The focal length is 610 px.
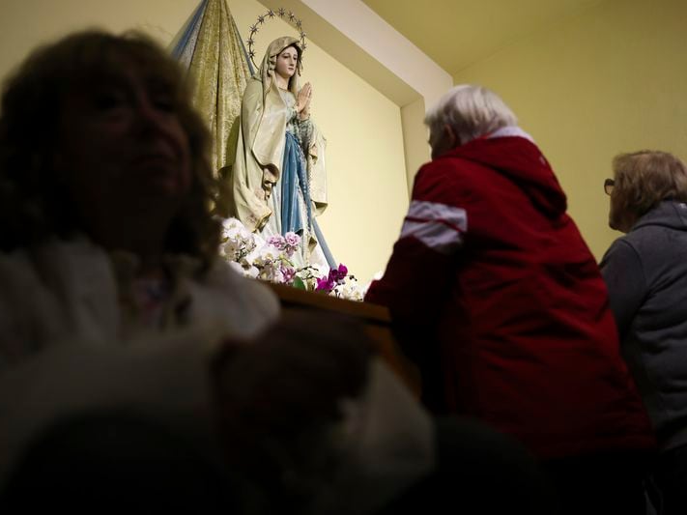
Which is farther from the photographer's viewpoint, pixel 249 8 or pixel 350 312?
pixel 249 8

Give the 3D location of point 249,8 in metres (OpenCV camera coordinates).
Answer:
(-0.54, -1.43, 3.46)

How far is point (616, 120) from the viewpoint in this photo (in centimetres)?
359

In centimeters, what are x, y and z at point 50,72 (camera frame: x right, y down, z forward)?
(-31, -20, 64)

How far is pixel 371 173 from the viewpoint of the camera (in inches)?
156

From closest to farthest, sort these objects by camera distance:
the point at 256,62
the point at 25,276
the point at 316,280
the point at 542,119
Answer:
the point at 25,276 → the point at 316,280 → the point at 256,62 → the point at 542,119

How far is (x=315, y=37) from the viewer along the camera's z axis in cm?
382

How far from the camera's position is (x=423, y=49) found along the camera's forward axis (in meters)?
4.47

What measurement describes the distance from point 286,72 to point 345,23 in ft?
3.86

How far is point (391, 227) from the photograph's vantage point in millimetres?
3915

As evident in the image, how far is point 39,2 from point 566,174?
293 cm

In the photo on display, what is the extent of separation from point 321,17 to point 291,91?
100 cm

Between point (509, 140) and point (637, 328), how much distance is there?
0.50m

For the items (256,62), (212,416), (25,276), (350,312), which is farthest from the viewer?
(256,62)

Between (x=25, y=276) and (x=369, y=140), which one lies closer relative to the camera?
(x=25, y=276)

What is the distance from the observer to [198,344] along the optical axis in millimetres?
369

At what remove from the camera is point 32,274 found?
0.50m

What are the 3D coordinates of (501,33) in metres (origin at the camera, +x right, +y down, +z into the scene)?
(1.11, -1.57, 4.27)

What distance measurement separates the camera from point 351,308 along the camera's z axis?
0.98 meters

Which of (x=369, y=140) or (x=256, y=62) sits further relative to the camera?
(x=369, y=140)

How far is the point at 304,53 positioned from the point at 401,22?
0.89 meters

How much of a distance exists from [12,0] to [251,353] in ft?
8.48

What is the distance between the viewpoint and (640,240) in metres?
1.38
